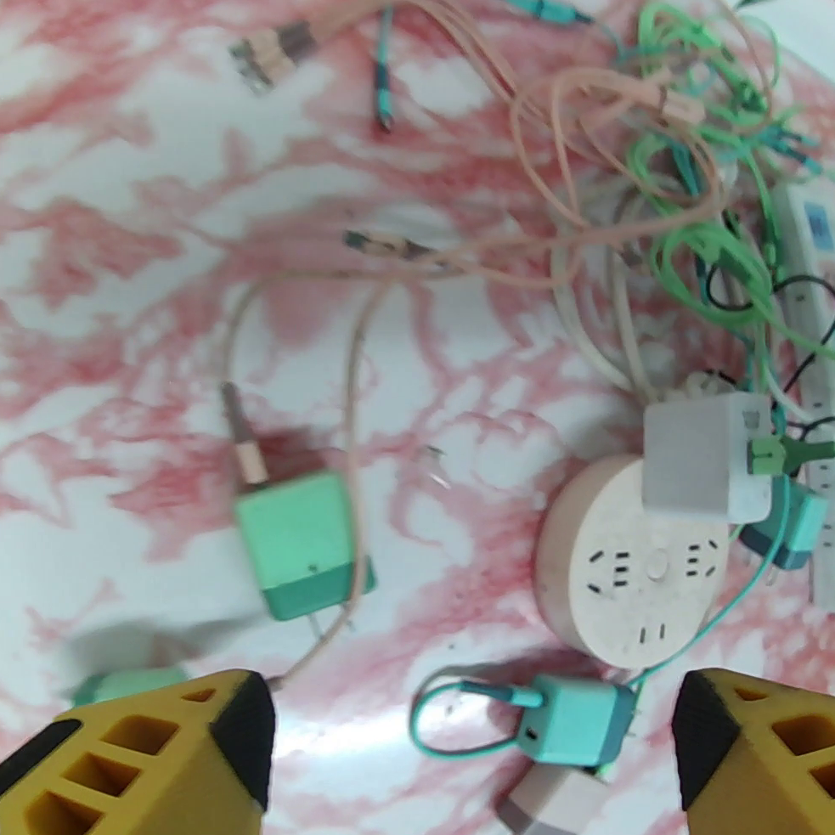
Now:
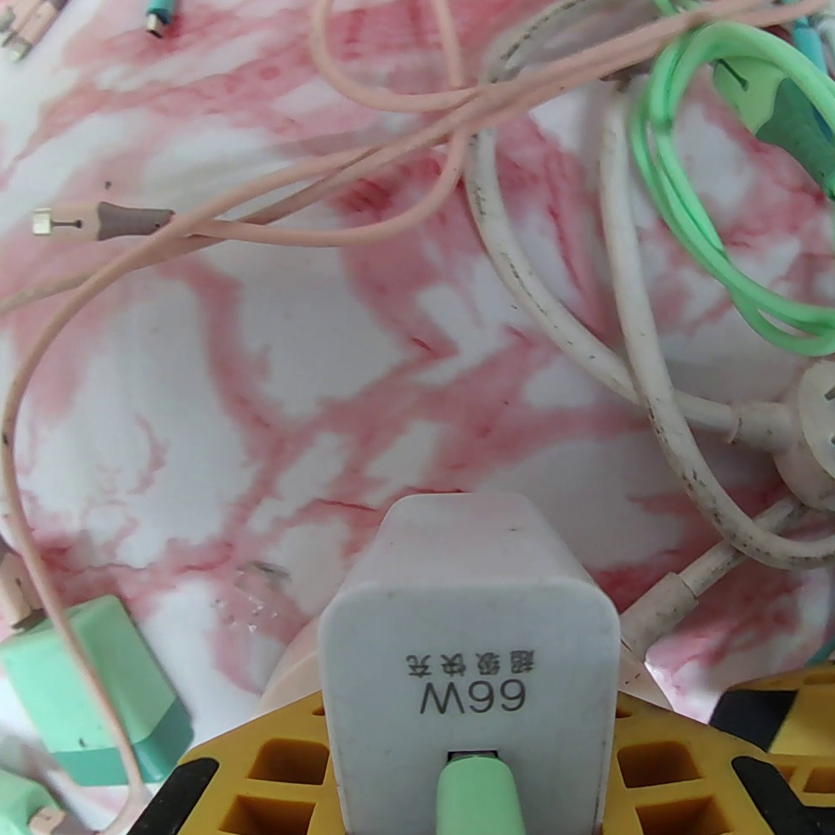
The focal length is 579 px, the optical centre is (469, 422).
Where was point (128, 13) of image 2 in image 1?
[353, 101]
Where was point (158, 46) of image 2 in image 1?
[379, 136]
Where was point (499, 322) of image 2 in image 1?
[552, 335]
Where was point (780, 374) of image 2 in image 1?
[667, 375]
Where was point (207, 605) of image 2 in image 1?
[392, 473]
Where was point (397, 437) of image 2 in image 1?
[506, 383]
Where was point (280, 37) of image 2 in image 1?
[453, 161]
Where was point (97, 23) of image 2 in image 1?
[327, 96]
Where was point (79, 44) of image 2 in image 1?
[315, 106]
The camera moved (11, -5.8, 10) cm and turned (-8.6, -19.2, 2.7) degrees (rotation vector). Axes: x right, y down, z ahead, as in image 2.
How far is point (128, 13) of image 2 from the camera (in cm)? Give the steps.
In image 1: (353, 101)
Lens distortion: too large to triangulate
Depth ≈ 10.4 cm
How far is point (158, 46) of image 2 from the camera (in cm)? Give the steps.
In image 1: (379, 136)
Lens distortion: too large to triangulate
Depth ≈ 10.7 cm
